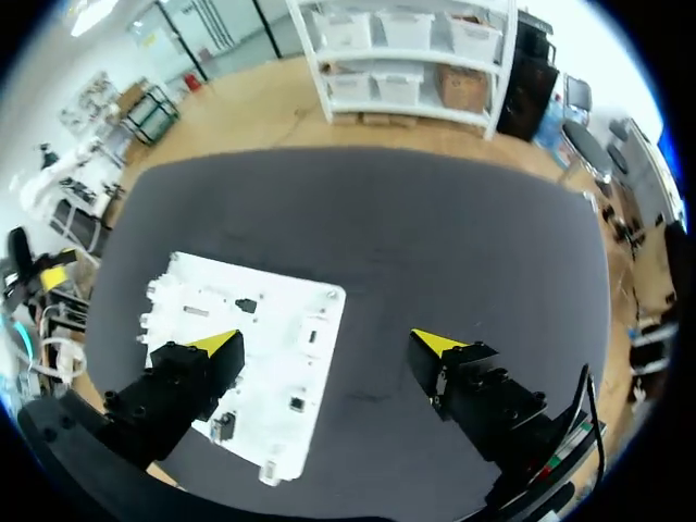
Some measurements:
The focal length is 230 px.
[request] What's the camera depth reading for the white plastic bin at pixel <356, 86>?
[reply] About 107.2cm from the camera.
